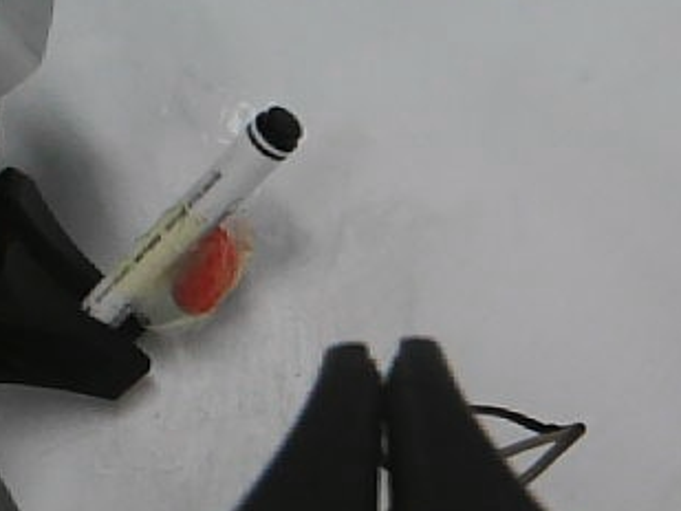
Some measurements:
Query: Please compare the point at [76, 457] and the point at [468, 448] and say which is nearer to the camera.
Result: The point at [468, 448]
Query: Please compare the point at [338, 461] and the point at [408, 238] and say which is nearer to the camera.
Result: The point at [338, 461]
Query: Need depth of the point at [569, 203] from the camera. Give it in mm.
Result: Approx. 341 millimeters
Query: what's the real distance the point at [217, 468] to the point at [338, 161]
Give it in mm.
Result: Approx. 111 millimeters
